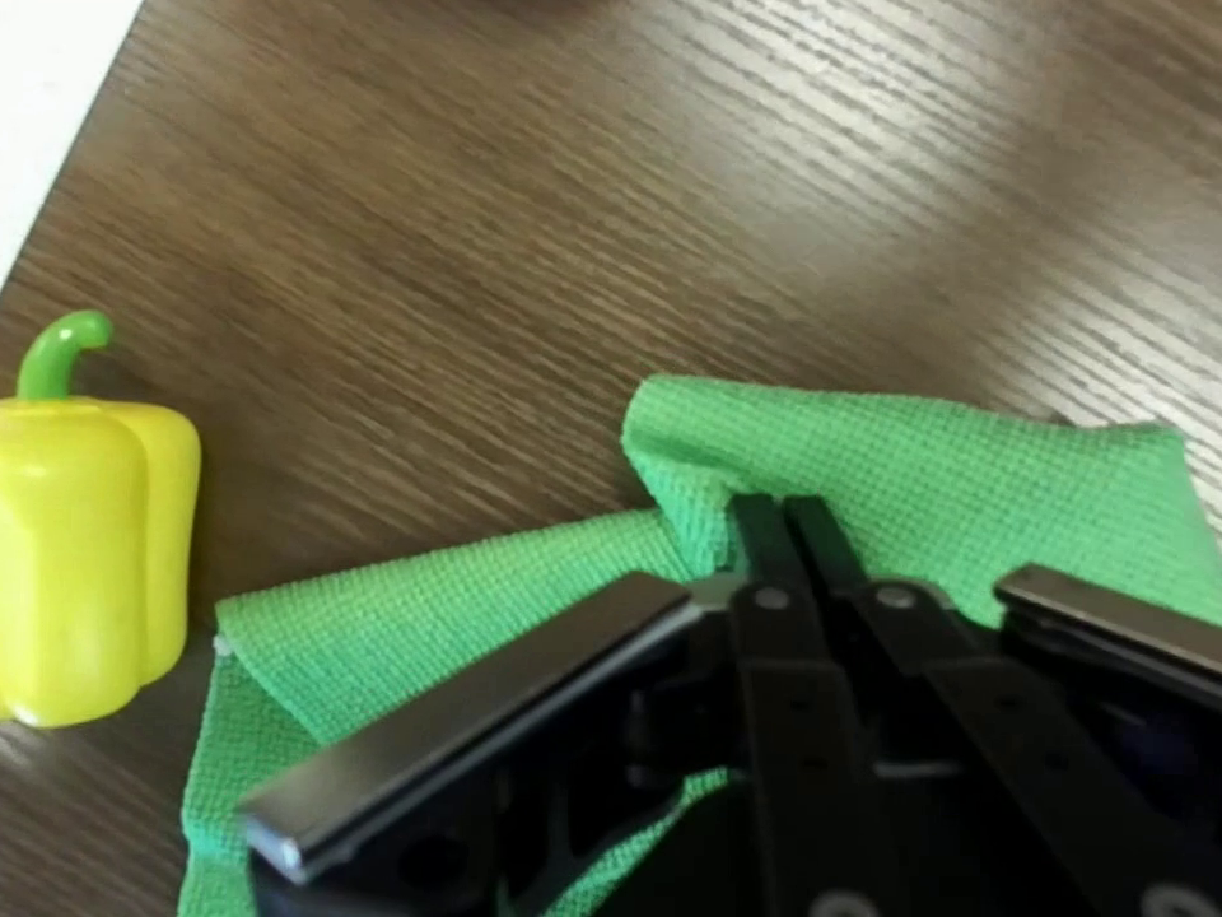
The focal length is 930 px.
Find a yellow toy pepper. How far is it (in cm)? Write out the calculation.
Location: (49, 561)
Endpoints: (17, 375), (99, 718)
Size in the image = √((99 - 17)² + (718 - 375)²) = 353 px
True size ≈ 6.5 cm
Depth = focal length × true size / size in the image = 930 × 6.5 / 353 = 17.1 cm
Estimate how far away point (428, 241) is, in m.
0.189
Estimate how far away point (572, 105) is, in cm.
18.8
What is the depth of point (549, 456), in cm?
19.0
